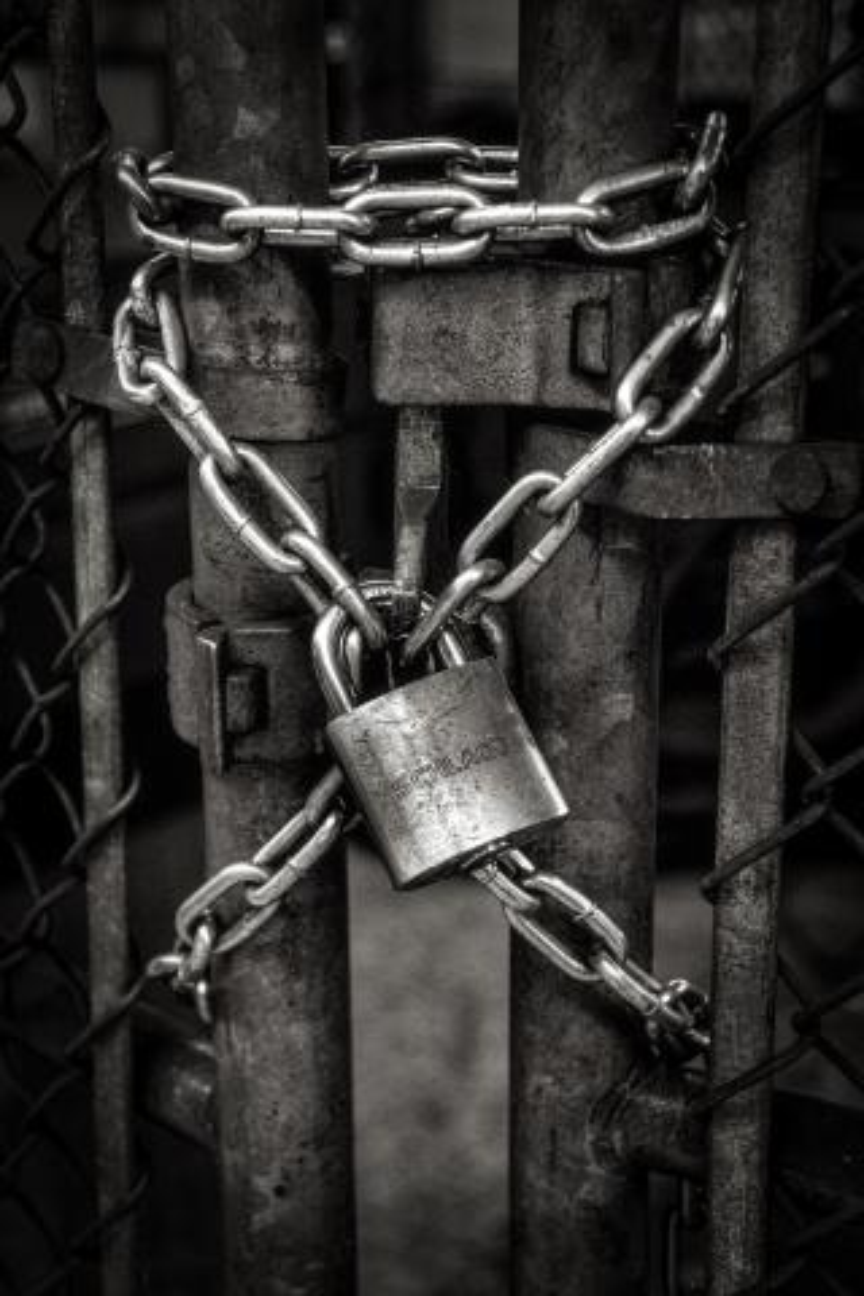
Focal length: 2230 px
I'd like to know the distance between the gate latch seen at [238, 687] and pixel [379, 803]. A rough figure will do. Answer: Roughly 7 centimeters
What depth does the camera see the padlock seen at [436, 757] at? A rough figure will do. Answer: Roughly 62 centimeters
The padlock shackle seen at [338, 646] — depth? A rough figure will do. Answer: Roughly 62 centimeters
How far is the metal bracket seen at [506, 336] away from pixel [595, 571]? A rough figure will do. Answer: Roughly 8 centimeters
